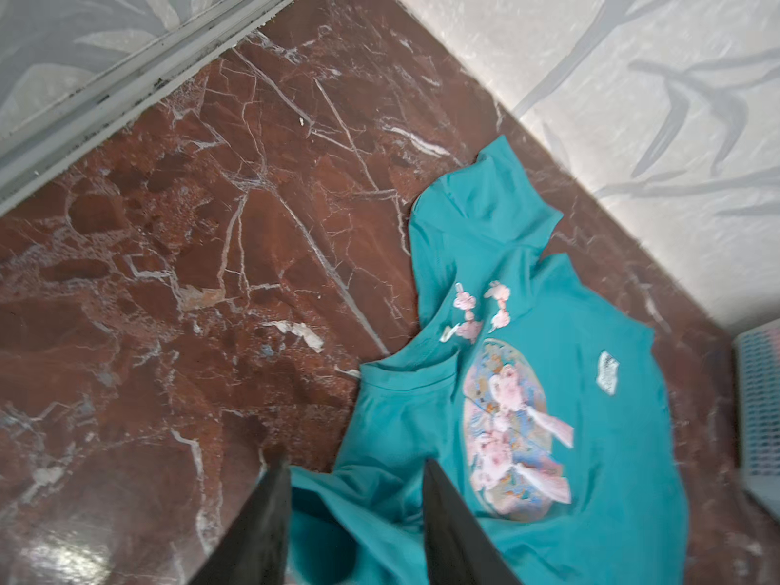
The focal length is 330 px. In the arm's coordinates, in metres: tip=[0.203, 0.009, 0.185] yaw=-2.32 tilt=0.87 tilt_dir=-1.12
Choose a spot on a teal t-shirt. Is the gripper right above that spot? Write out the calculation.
Teal t-shirt: pixel (523, 388)
Going straight down, the gripper lands at: (257, 436)
Gap right in the picture ≈ 0.294 m
Gap up in the picture ≈ 0.037 m
Picture right, in the arm's axes = (cos(yaw), sin(yaw)) = (cos(-2.32), sin(-2.32)) = (-0.681, -0.732)
Picture up, in the arm's axes = (-sin(yaw), cos(yaw)) = (0.732, -0.681)
Move = gap right * picture right + gap up * picture up = 0.294 * (-0.681, -0.732) + 0.037 * (0.732, -0.681) = (-0.173, -0.240) m
Goal = tip + move = (0.203, 0.009) + (-0.173, -0.240) = (0.030, -0.231) m
Length of the move = sqrt((-0.173)^2 + (-0.240)^2) = 0.296 m
Lined up (within 0.02 m)? 0.296 >= 0.02, so no
